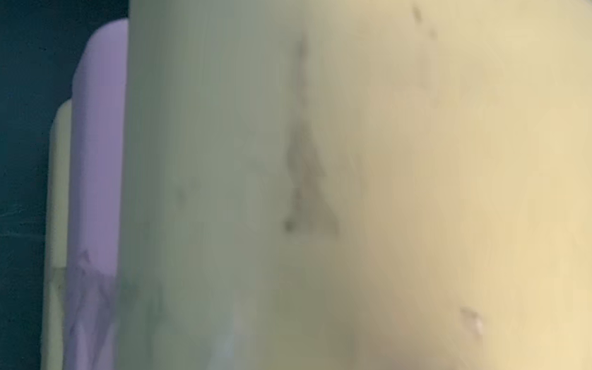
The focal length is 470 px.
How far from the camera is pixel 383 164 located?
0.251 feet

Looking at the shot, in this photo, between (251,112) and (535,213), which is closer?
(251,112)

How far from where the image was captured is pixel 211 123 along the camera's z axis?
0.230 feet

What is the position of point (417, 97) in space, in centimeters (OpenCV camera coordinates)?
(2.1, -1.3, 8.1)

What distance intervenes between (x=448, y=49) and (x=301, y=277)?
0.047 m

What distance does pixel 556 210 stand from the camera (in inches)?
3.92

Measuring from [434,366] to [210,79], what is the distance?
0.058 meters

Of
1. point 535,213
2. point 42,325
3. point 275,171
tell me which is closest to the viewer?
point 275,171

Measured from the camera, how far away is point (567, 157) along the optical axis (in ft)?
0.337

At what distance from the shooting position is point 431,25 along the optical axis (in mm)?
83

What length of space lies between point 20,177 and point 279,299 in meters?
0.231

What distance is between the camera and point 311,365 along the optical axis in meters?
0.069

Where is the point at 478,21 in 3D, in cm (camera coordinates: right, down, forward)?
(3.4, -2.8, 8.9)

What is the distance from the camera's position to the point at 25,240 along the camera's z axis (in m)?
0.249

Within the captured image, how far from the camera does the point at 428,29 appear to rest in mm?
83

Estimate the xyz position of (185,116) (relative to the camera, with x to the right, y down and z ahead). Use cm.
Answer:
(-1.6, -0.9, 7.2)

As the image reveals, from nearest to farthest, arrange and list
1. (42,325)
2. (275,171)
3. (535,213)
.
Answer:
(275,171) → (535,213) → (42,325)

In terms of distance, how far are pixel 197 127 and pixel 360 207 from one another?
0.089ft

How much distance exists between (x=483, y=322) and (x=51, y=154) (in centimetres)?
23.2

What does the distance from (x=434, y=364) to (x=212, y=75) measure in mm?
58

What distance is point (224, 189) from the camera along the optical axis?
69 millimetres

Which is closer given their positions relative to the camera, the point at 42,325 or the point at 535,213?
the point at 535,213
